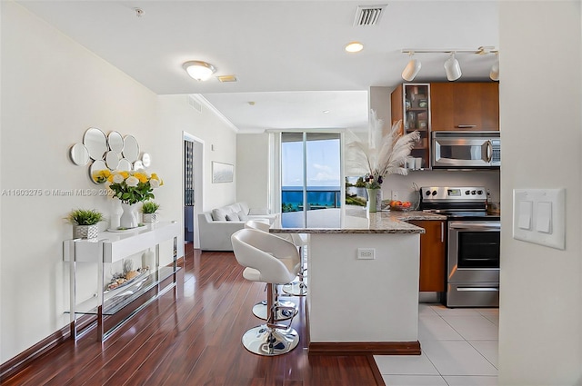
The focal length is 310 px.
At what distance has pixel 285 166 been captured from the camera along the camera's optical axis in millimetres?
8734

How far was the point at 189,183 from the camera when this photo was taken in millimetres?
6457

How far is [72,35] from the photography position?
2.51 meters

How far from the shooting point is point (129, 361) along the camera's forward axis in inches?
86.0

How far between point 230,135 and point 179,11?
5753 mm

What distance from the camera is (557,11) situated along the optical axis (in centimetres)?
54

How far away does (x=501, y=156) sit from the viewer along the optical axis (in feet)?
2.35

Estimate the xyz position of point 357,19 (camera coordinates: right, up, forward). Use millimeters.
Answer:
(485, 1260, 2236)

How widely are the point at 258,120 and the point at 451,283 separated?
5.42 m

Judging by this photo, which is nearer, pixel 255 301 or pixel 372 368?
pixel 372 368

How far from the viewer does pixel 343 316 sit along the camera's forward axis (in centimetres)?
228

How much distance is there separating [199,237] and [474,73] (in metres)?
4.91

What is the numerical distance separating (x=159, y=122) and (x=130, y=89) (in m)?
0.74

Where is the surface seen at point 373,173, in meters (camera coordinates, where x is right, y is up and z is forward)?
(0.92, 0.21, 3.45)

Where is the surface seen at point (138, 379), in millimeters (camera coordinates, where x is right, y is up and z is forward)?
(-981, -1200, 1984)

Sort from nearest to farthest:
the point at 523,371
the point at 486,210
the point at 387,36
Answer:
1. the point at 523,371
2. the point at 387,36
3. the point at 486,210

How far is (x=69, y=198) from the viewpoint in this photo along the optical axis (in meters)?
2.59

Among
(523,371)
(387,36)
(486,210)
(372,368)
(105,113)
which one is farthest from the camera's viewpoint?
(486,210)

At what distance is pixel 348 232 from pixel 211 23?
187 centimetres

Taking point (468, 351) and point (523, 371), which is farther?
point (468, 351)

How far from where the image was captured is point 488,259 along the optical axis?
315 cm

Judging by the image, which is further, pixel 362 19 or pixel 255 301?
pixel 255 301

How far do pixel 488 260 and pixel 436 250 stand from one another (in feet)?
1.78
